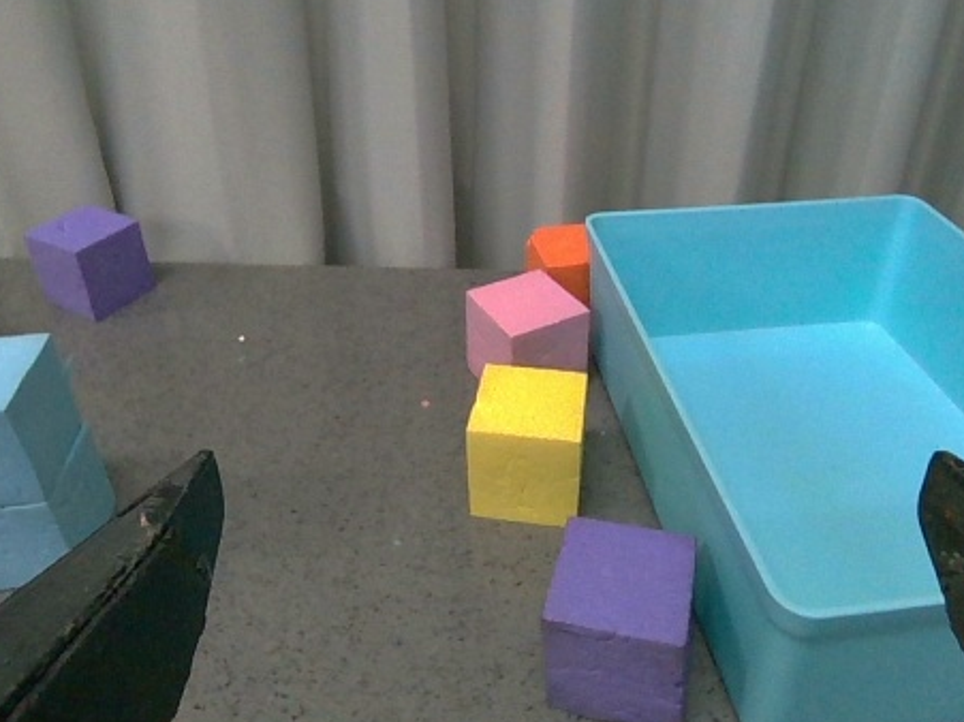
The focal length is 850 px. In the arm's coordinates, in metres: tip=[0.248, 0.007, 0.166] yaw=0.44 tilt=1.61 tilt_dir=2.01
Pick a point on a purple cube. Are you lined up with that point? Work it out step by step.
Purple cube: at (618, 620)
Going straight down, the gripper lands: below the picture
Gap right in the picture ≈ 0.039 m
Gap up in the picture ≈ 0.158 m
Picture right, in the arm's axes = (cos(yaw), sin(yaw)) = (cos(0.44), sin(0.44)) = (0.905, 0.426)
Picture up, in the arm's axes = (-sin(yaw), cos(yaw)) = (-0.426, 0.905)
Move = gap right × picture right + gap up × picture up = 0.039 × (0.905, 0.426) + 0.158 × (-0.426, 0.905) = (-0.032, 0.160) m
Goal = tip + move = (0.248, 0.007) + (-0.032, 0.160) = (0.216, 0.167) m
Length of the move = √((-0.032)² + 0.160²) = 0.163 m
Lined up (within 0.02 m)? 0.163 ≥ 0.02, so no
